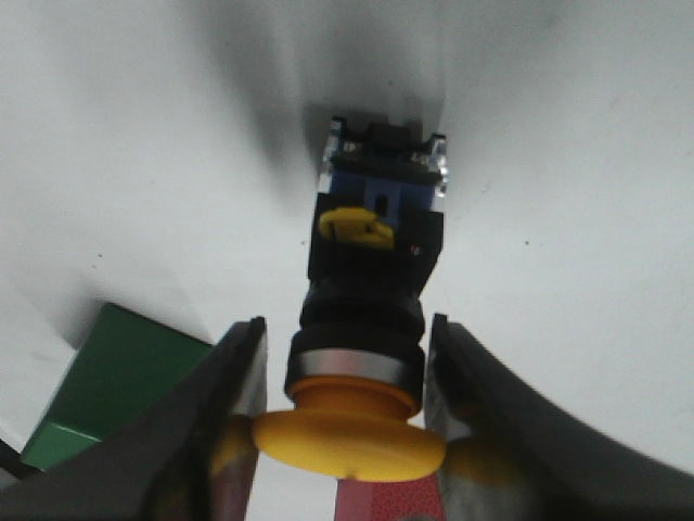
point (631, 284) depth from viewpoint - 0.159 metres.
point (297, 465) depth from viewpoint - 0.098 metres.
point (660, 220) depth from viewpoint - 0.140 metres.
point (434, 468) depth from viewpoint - 0.096 metres.
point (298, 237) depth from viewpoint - 0.163 metres.
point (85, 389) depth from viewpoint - 0.179 metres.
